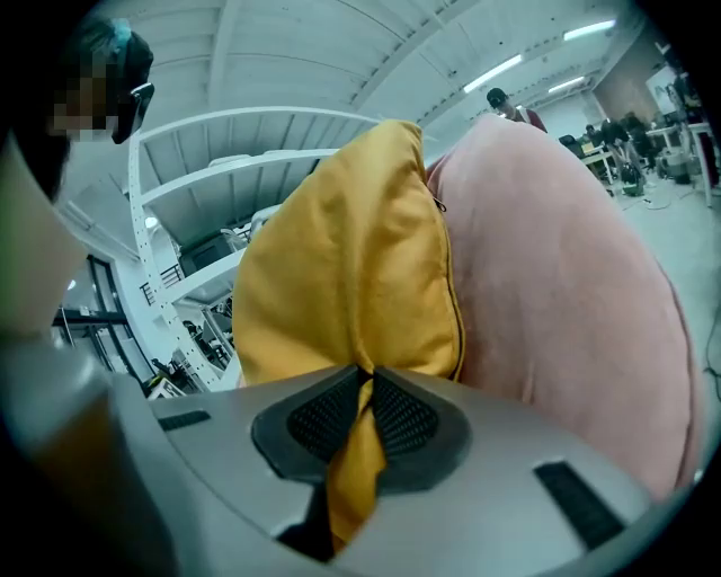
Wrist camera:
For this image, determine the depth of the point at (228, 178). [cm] Depth: 58.9 cm.
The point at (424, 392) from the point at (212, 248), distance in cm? Best guess: 89.1 cm.
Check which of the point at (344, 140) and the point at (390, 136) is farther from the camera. Looks like the point at (344, 140).
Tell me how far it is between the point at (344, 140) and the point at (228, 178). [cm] 123.7 cm
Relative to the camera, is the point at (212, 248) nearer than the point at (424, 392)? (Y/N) N.
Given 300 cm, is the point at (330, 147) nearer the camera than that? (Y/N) Y.
